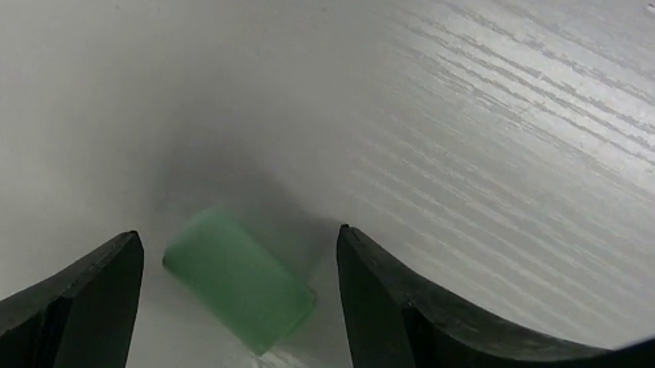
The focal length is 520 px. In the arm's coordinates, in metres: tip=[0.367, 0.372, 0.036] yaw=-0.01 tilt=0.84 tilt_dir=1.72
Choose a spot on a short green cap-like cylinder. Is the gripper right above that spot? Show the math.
Short green cap-like cylinder: pixel (239, 277)
Going straight down, the gripper lands at: (239, 241)
Gap right in the picture ~ 0.002 m
Gap up in the picture ~ -0.009 m
Picture right, in the arm's axes = (cos(yaw), sin(yaw)) = (cos(-0.01), sin(-0.01)) = (1.000, -0.010)
Picture up, in the arm's axes = (-sin(yaw), cos(yaw)) = (0.010, 1.000)
Move = gap right * picture right + gap up * picture up = 0.002 * (1.000, -0.010) + (-0.009) * (0.010, 1.000) = (0.002, -0.009) m
Target = tip + move = (0.367, 0.372) + (0.002, -0.009) = (0.369, 0.363) m
Length of the move = sqrt(0.002**2 + (-0.009)**2) = 0.009 m
Lined up (within 0.02 m)? 0.009 < 0.02, so yes
